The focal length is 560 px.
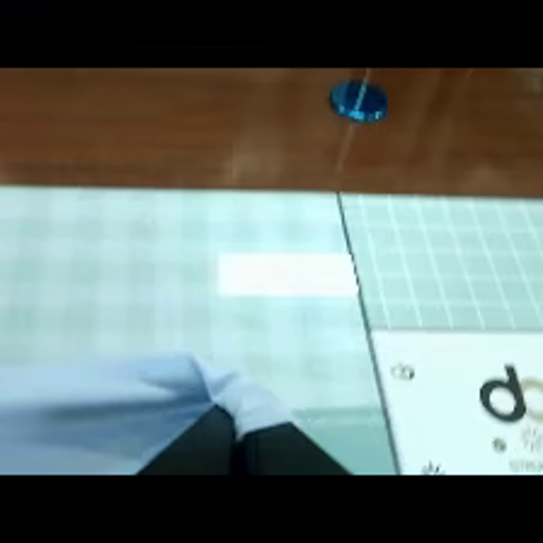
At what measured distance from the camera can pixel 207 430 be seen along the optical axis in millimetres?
159

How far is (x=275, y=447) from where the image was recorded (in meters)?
0.15

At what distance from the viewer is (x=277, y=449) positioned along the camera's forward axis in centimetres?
14.8
